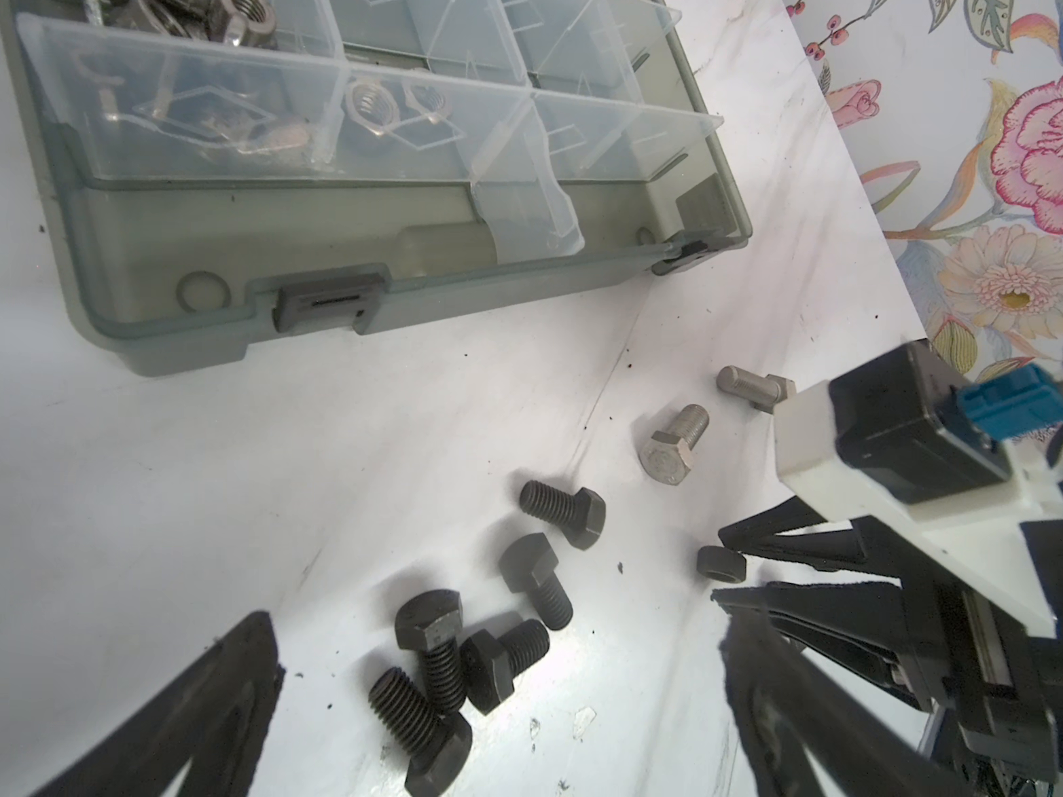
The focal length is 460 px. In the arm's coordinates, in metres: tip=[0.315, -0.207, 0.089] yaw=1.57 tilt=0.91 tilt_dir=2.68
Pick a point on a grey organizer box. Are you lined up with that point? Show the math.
Grey organizer box: at (462, 153)
Going straight down, the gripper lands at: (382, 600)
Gap right in the image ≈ 0.014 m
Gap up in the image ≈ 0.168 m
Image right, in the arm's axes = (cos(yaw), sin(yaw)) = (cos(1.57), sin(1.57)) = (0.001, 1.000)
Image up, in the arm's axes = (-sin(yaw), cos(yaw)) = (-1.000, 0.001)
Move = gap right × image right + gap up × image up = 0.014 × (0.001, 1.000) + 0.168 × (-1.000, 0.001) = (-0.168, 0.014) m
New position = tip + move = (0.315, -0.207) + (-0.168, 0.014) = (0.147, -0.193) m
Length of the move = √((-0.168)² + 0.014²) = 0.169 m
Lined up (within 0.02 m)? 0.169 ≥ 0.02, so no
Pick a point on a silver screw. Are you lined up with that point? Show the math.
Silver screw: at (665, 453)
Going straight down, the gripper lands at: (382, 600)
Gap right in the image ≈ 0.133 m
Gap up in the image ≈ 0.057 m
Image right, in the arm's axes = (cos(yaw), sin(yaw)) = (cos(1.57), sin(1.57)) = (0.001, 1.000)
Image up, in the arm's axes = (-sin(yaw), cos(yaw)) = (-1.000, 0.001)
Move = gap right × image right + gap up × image up = 0.133 × (0.001, 1.000) + 0.057 × (-1.000, 0.001) = (-0.057, 0.133) m
New position = tip + move = (0.315, -0.207) + (-0.057, 0.133) = (0.258, -0.074) m
Length of the move = √((-0.057)² + 0.133²) = 0.145 m
Lined up (within 0.02 m)? 0.145 ≥ 0.02, so no
